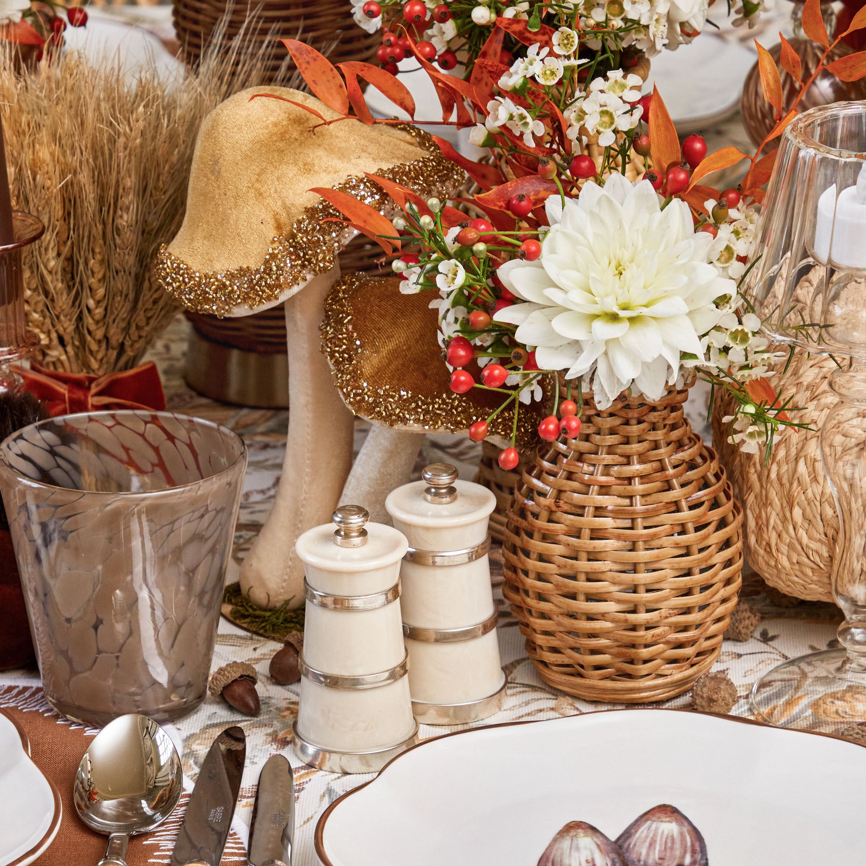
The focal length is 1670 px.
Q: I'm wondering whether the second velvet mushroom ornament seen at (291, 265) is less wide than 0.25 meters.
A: Yes.
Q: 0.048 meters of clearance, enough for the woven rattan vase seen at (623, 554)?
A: No.
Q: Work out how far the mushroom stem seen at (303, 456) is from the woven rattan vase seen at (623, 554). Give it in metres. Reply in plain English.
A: The distance from the mushroom stem seen at (303, 456) to the woven rattan vase seen at (623, 554) is 0.182 meters.
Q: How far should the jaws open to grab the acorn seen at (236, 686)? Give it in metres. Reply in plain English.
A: A gripper closing on the acorn seen at (236, 686) needs an opening of about 0.019 meters.
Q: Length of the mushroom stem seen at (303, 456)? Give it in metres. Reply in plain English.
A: Along its longest axis, the mushroom stem seen at (303, 456) measures 0.167 meters.
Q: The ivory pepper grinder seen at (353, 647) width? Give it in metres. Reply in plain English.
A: From the image, the width of the ivory pepper grinder seen at (353, 647) is estimated at 0.041 meters.
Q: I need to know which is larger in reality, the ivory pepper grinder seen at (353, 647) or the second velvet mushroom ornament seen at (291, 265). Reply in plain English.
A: Judging true size, the larger of the ivory pepper grinder seen at (353, 647) and the second velvet mushroom ornament seen at (291, 265) is the second velvet mushroom ornament.
